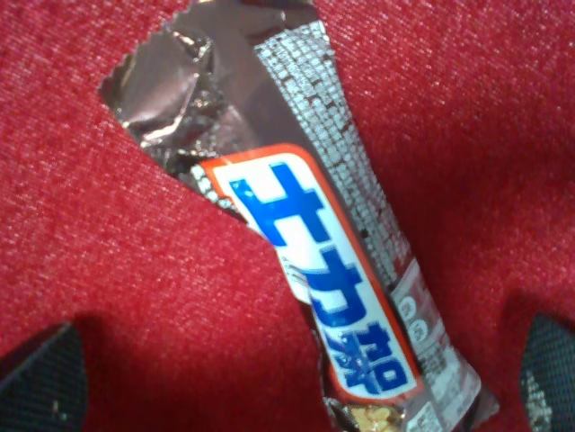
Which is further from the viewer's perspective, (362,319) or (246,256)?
(246,256)

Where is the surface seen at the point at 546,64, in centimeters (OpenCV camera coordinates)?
(5.6, -3.2, 12.0)

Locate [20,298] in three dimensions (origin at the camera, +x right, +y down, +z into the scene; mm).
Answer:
(-59, 19, 122)

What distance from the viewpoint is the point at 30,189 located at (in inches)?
4.53

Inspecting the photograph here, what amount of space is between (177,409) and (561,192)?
0.11m

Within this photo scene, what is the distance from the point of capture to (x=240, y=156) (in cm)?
9.4

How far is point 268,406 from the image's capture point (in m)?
0.14

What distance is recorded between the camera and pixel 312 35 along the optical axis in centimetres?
10.3

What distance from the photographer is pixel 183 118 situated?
9.4 centimetres

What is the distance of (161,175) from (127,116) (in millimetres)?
24

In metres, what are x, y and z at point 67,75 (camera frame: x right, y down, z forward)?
(-0.043, -0.027, 0.109)

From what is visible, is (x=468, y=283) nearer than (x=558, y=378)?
No

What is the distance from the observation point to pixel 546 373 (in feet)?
0.36

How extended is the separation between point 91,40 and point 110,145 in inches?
0.82

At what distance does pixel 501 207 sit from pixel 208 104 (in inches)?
2.96

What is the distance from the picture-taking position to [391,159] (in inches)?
4.82

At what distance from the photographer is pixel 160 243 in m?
0.12

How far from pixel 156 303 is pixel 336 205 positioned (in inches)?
2.07

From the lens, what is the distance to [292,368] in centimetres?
13.6
